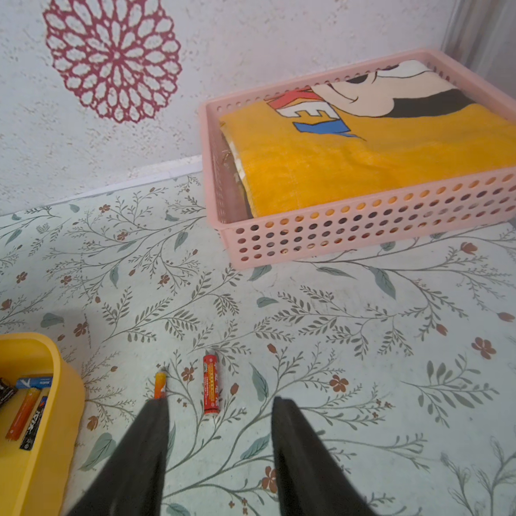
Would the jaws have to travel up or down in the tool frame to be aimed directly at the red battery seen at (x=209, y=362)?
Down.

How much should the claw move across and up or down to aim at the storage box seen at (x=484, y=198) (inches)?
10.2 inches right; 0.2 inches up.

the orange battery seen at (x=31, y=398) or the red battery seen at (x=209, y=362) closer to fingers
The red battery.

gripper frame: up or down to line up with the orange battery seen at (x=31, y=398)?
Down.

